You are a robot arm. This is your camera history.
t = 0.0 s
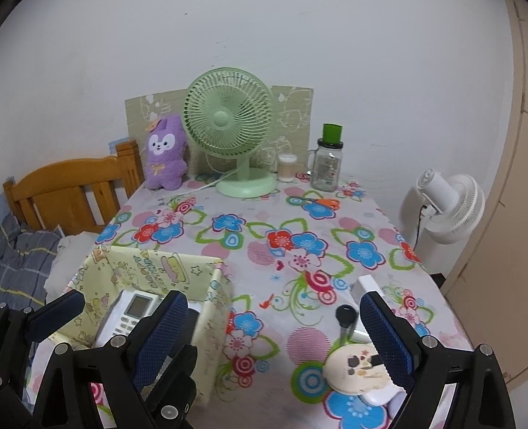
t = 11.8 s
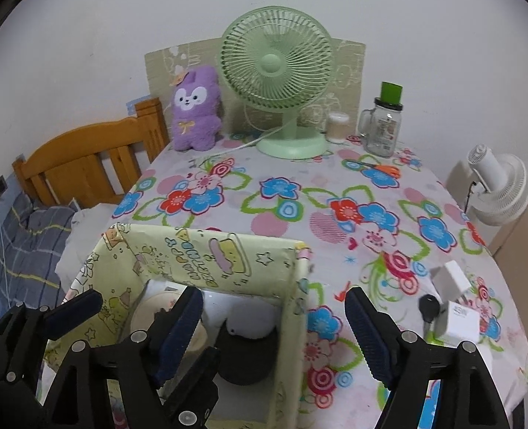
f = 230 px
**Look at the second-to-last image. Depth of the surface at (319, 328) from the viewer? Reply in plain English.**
The distance between the lens and the surface at (319, 328) is 27.1 cm.

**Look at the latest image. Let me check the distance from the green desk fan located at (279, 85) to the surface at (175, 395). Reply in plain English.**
From the green desk fan located at (279, 85) to the surface at (175, 395) it is 41.8 cm.

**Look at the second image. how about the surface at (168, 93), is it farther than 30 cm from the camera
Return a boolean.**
True

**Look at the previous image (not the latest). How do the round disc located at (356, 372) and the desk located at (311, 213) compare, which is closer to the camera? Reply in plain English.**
Checking the round disc located at (356, 372) against the desk located at (311, 213), the one with less depth is the round disc.

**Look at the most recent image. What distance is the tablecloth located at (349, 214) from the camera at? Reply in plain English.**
Relative to the camera, the tablecloth located at (349, 214) sits at a depth of 33.9 cm.

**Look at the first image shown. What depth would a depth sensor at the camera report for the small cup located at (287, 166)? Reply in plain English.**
Measured from the camera, the small cup located at (287, 166) is 64.7 cm away.

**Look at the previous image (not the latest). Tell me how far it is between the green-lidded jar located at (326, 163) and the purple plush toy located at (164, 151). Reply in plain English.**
The vector from the green-lidded jar located at (326, 163) to the purple plush toy located at (164, 151) has a length of 44.4 cm.

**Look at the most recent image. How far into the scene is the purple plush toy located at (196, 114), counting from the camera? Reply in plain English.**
The distance between the lens and the purple plush toy located at (196, 114) is 48.9 cm.

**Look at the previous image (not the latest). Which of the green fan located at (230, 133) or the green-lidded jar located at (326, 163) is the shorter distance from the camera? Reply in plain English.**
Of the two, the green fan located at (230, 133) and the green-lidded jar located at (326, 163), the one nearest the camera is the green fan.

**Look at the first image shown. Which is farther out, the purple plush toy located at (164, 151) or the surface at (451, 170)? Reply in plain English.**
Of the purple plush toy located at (164, 151) and the surface at (451, 170), the one with the larger depth is the surface at (451, 170).

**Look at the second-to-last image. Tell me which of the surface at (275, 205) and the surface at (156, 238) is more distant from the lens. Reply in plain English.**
Seen from the camera, of the surface at (275, 205) and the surface at (156, 238) the further one is the surface at (275, 205).

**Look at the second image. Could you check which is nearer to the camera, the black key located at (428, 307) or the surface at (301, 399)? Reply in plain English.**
Comparing the black key located at (428, 307) with the surface at (301, 399), the nearer to the camera is the surface at (301, 399).

